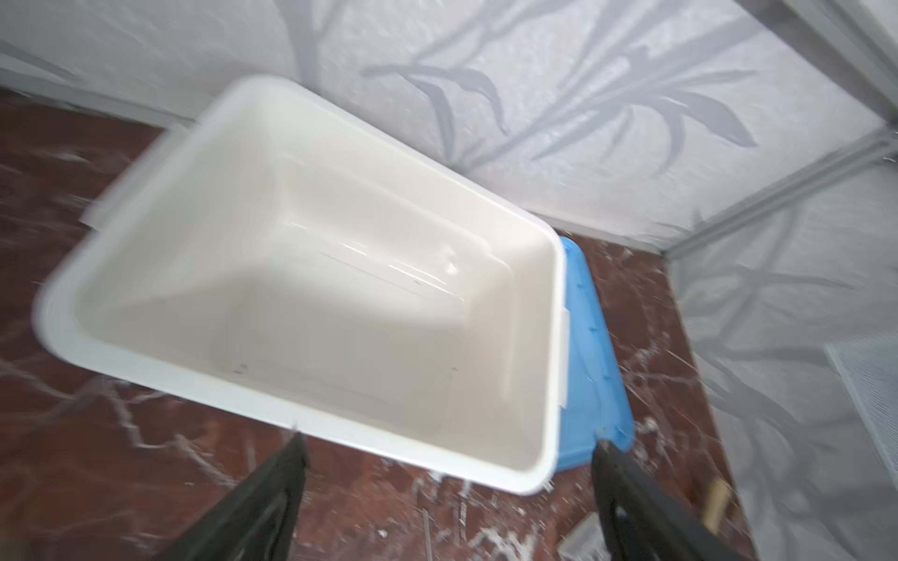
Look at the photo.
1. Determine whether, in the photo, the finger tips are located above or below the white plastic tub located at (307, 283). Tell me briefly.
The finger tips appear below the white plastic tub located at (307, 283) in the photo.
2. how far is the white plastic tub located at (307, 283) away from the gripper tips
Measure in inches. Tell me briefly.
It's 13.2 in.
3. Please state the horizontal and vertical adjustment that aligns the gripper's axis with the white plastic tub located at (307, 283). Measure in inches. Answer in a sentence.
It's 6.5 in to the left and 3.4 in down in the gripper's frame.
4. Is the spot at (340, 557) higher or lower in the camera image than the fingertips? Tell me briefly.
In the camera image, the spot at (340, 557) appears lower than the fingertips.
